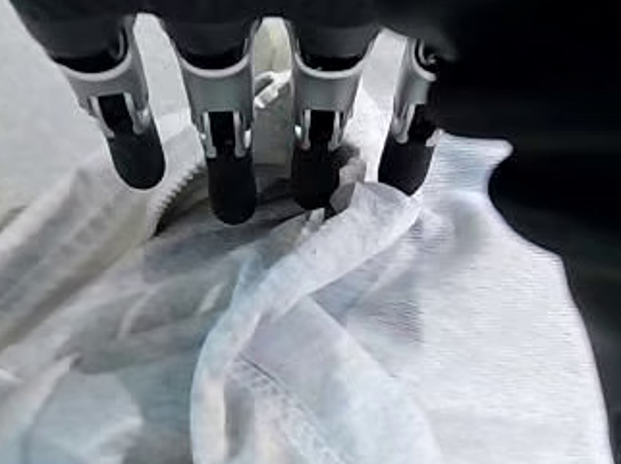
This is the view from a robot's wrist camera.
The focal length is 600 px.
**How far is the point at <311, 283> from me, looking through this camera?**
About 0.151 m

**The point at <324, 120> vs the point at <153, 295>, which is nearer the lens?**
The point at <324, 120>

**What distance separates the point at <324, 120> from the point at <95, 29>?**
About 0.061 m

**please estimate depth for the point at <280, 316>**
About 0.152 m

